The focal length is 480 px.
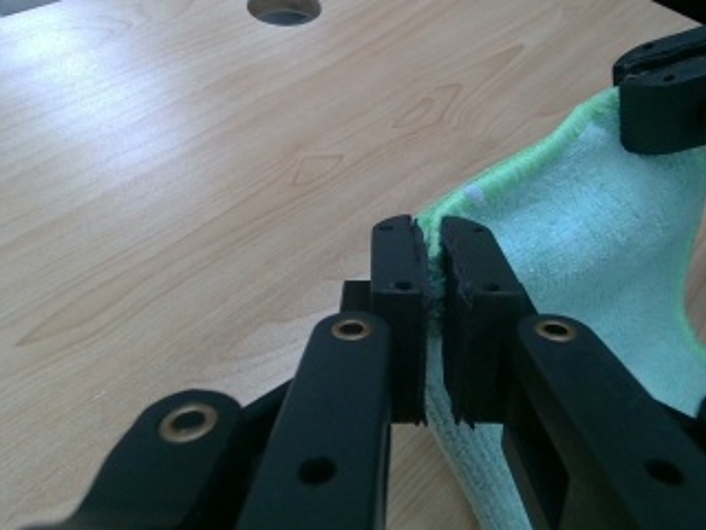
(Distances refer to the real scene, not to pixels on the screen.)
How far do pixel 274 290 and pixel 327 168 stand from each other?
0.073 m

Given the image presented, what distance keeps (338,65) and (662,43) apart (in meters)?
0.195

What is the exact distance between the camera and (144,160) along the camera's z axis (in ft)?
0.777

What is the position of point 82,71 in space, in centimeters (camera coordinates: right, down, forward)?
(-14.8, -10.6, 27.3)

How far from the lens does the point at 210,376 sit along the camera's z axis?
0.582ft

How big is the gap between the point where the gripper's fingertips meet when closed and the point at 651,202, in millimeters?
69

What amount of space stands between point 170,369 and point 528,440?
0.464 feet

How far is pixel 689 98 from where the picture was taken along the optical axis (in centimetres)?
11.5

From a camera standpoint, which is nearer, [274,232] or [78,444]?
[78,444]

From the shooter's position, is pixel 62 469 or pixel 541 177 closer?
pixel 541 177

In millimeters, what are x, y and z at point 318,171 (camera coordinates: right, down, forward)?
(-16, -46, 238)

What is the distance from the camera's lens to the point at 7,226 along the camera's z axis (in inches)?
8.33

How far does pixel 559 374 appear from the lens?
61 millimetres

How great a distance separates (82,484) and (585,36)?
38.3 cm

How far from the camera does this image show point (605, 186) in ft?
0.404

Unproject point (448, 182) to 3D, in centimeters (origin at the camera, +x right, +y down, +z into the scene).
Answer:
(4.9, -4.2, 23.8)

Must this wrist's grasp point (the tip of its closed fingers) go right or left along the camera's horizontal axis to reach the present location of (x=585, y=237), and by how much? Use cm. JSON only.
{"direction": "right", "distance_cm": 4.1}

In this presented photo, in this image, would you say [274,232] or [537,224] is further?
[274,232]

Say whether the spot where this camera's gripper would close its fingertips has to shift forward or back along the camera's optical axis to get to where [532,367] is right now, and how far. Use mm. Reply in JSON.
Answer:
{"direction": "back", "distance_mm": 47}

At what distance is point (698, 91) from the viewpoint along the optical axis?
4.52 inches

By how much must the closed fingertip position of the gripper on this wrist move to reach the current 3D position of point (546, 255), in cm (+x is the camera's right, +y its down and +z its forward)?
(2.8, -0.9, 0.4)

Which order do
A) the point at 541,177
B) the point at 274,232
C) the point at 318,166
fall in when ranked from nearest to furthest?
the point at 541,177, the point at 274,232, the point at 318,166

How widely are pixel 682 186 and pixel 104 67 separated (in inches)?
11.34

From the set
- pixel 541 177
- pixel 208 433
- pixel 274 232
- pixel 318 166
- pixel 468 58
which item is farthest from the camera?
pixel 468 58

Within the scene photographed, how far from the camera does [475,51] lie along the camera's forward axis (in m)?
0.307

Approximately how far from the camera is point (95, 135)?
24.5 centimetres

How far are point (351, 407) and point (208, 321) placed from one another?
0.141 metres
